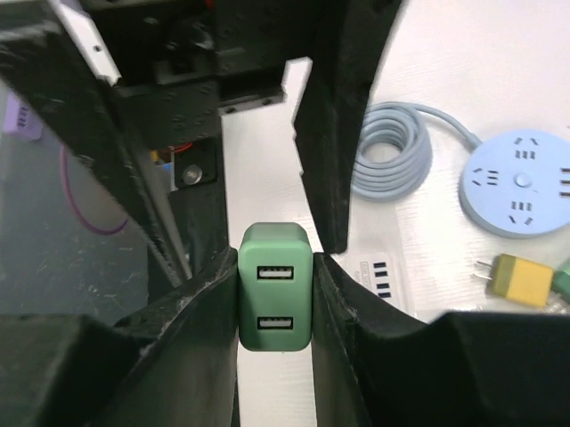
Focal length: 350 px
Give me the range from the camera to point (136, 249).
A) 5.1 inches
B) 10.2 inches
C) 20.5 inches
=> C) 20.5 inches
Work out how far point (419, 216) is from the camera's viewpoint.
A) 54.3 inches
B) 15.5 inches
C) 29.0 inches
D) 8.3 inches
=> B) 15.5 inches
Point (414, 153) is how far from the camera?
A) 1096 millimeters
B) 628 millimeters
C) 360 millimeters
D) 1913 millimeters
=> C) 360 millimeters
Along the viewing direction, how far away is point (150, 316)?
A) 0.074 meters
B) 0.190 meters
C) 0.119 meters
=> A) 0.074 meters
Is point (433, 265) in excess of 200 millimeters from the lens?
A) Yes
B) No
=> A) Yes
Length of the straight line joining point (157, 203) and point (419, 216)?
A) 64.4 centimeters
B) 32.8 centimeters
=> B) 32.8 centimeters
